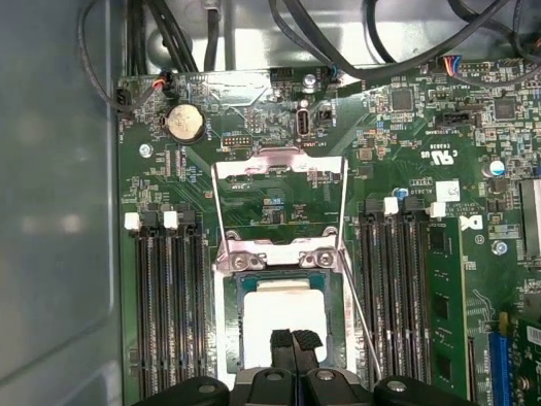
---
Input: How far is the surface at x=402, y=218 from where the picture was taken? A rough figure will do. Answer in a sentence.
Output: The distance from the camera to the surface at x=402, y=218 is 22 centimeters.
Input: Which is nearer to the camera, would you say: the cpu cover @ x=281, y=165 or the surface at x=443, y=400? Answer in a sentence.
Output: Of the surface at x=443, y=400 and the cpu cover @ x=281, y=165, the one nearer the lens is the surface at x=443, y=400.
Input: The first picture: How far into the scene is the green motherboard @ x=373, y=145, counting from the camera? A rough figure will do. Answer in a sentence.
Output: Along the camera's viewing axis, the green motherboard @ x=373, y=145 is 23 centimeters out.
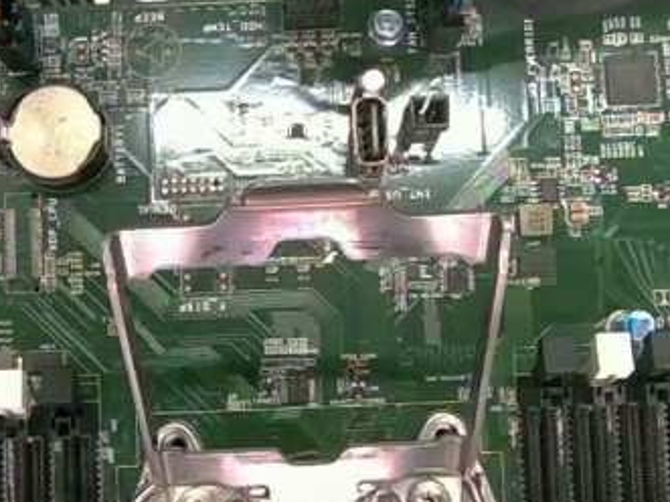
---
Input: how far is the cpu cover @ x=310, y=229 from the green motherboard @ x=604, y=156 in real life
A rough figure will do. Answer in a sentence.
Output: The distance from the green motherboard @ x=604, y=156 to the cpu cover @ x=310, y=229 is 6 centimeters.
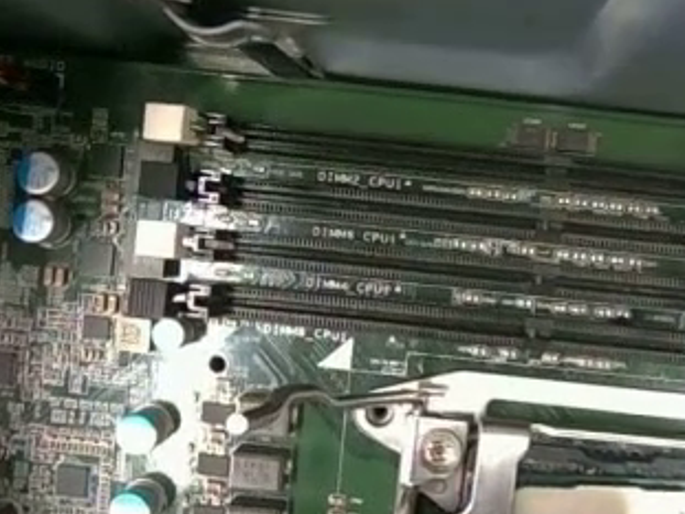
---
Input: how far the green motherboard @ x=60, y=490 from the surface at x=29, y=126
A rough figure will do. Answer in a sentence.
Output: Going straight from the green motherboard @ x=60, y=490 to the surface at x=29, y=126 covers 7 centimeters.
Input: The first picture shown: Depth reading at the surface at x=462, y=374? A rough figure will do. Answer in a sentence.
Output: From the lens, the surface at x=462, y=374 is about 19 centimeters away.
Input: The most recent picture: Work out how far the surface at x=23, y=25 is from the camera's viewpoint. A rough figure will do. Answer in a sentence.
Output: Judging by eye, the surface at x=23, y=25 is 16 centimeters from the camera.
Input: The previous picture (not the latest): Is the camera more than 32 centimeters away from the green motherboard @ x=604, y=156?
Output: no
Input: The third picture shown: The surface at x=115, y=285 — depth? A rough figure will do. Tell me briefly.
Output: The depth of the surface at x=115, y=285 is 17 centimeters.
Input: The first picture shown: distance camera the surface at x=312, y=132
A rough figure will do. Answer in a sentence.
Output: The camera's distance to the surface at x=312, y=132 comes out to 23 centimeters.
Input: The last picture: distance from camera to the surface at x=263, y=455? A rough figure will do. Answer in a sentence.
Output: From where the picture was taken, the surface at x=263, y=455 is about 17 centimeters away.
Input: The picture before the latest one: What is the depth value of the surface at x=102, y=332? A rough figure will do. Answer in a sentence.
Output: Relative to the camera, the surface at x=102, y=332 sits at a depth of 17 centimeters.
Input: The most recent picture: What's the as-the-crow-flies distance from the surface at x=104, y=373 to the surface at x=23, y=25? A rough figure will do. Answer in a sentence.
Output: distance from the surface at x=104, y=373 to the surface at x=23, y=25 is roughly 7 centimeters
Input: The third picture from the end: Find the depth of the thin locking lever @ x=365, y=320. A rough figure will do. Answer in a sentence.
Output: The thin locking lever @ x=365, y=320 has a depth from the camera of 22 centimeters.
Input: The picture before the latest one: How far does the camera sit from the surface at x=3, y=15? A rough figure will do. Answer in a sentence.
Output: Relative to the camera, the surface at x=3, y=15 sits at a depth of 16 centimeters.
